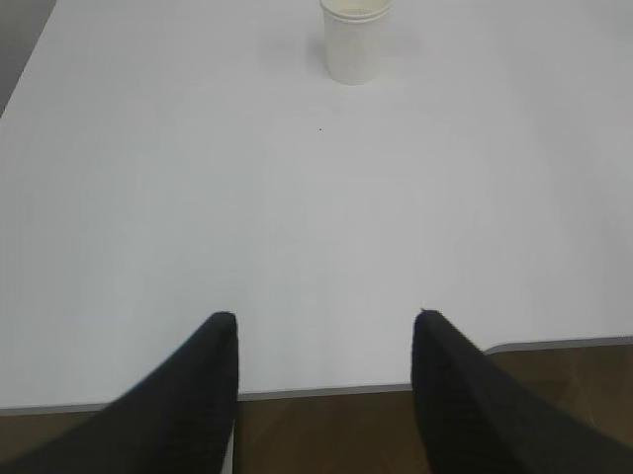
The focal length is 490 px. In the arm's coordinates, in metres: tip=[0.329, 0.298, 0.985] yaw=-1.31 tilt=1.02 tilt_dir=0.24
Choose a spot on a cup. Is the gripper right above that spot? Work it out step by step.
Cup: pixel (354, 40)
Where the gripper would land: below the image
Gap right in the image ≈ 0.038 m
Gap up in the image ≈ 0.396 m
Image right, in the arm's axes = (cos(yaw), sin(yaw)) = (cos(-1.31), sin(-1.31)) = (0.258, -0.966)
Image up, in the arm's axes = (-sin(yaw), cos(yaw)) = (0.966, 0.258)
Move = gap right × image right + gap up × image up = 0.038 × (0.258, -0.966) + 0.396 × (0.966, 0.258) = (0.392, 0.065) m
Target = tip + move = (0.329, 0.298) + (0.392, 0.065) = (0.721, 0.363) m
Distance to move = √(0.392² + 0.065²) = 0.397 m
Lined up (within 0.02 m)? 0.397 ≥ 0.02, so no
